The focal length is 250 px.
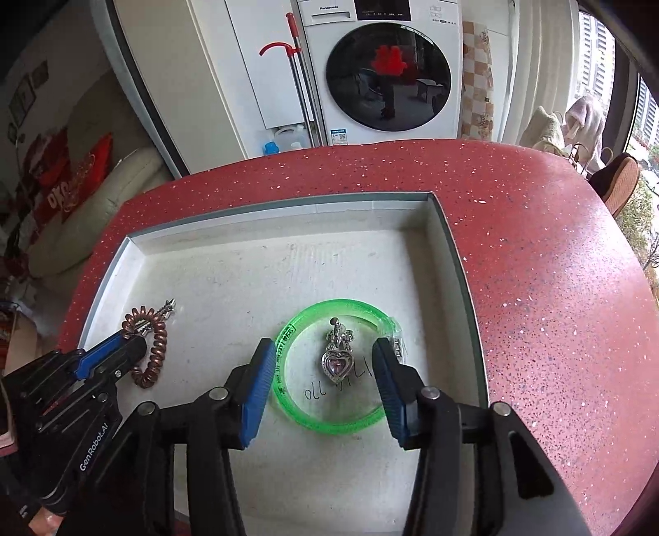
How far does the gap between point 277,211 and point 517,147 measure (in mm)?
343

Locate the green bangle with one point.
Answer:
(330, 421)

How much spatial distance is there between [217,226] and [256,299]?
7.7 cm

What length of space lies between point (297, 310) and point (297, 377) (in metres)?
0.04

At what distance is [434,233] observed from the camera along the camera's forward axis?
0.521 ft

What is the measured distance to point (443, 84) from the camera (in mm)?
696

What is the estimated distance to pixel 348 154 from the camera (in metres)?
0.27

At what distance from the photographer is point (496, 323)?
0.14m

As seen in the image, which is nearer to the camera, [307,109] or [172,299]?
[172,299]

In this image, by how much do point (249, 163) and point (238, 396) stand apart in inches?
11.91

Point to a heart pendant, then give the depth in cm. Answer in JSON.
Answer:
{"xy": [338, 363], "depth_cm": 13.7}

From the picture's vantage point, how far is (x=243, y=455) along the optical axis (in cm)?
11.7

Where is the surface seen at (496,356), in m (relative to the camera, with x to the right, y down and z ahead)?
(0.109, 0.047, 0.126)

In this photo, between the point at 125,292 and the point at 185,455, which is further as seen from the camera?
the point at 125,292

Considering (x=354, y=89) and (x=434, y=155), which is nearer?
(x=434, y=155)

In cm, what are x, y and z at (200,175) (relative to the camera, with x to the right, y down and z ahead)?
(-17.5, -15.1, 31.1)

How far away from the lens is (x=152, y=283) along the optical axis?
207 millimetres

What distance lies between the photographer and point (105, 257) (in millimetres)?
265

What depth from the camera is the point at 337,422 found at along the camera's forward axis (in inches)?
4.76
